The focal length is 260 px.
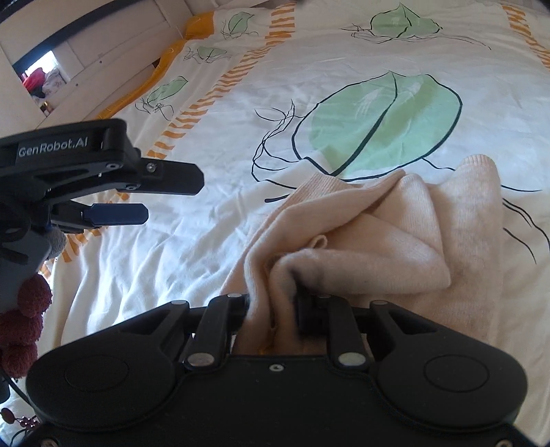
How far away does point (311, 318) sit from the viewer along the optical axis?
0.307ft

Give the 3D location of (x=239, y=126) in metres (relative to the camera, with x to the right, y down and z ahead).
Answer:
(-0.067, -0.170, 0.418)

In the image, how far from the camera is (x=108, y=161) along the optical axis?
74mm

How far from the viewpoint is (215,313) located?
0.08 meters

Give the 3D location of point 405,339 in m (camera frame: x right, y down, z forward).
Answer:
(0.036, 0.032, 0.060)

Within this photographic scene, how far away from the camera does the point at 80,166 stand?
69 millimetres

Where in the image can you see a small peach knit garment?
[395, 234]

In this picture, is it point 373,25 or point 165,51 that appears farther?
point 165,51

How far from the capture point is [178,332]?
2.90 inches

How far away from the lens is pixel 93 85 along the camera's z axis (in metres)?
0.66

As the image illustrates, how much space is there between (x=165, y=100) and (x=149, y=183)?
2.151ft

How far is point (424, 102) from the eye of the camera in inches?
10.64

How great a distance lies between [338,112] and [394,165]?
15.4cm

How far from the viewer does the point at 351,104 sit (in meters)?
0.34

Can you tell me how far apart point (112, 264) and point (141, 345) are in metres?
0.32

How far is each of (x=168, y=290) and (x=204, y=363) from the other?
0.22 m

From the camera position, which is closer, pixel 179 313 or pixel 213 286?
pixel 179 313

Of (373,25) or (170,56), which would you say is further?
(170,56)
